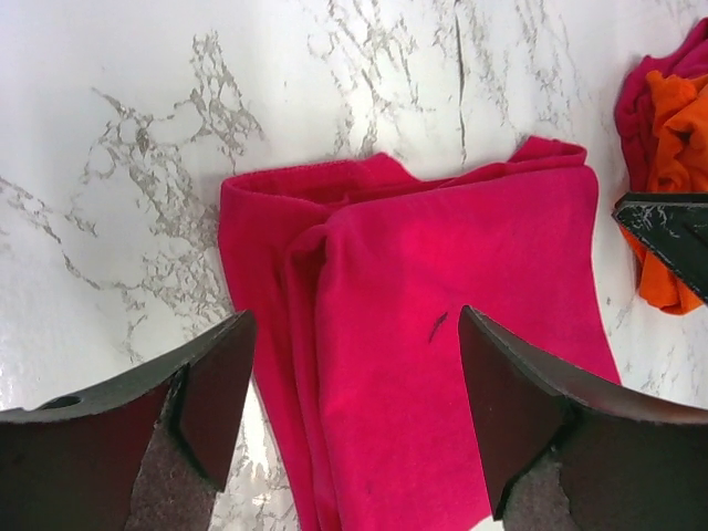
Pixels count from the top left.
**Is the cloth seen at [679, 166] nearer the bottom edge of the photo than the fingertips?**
no

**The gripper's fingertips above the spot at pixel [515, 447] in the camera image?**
yes

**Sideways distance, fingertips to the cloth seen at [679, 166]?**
0.259m to the right

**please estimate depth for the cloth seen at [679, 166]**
about 0.344m

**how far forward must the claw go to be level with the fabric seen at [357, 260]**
about 0.049m

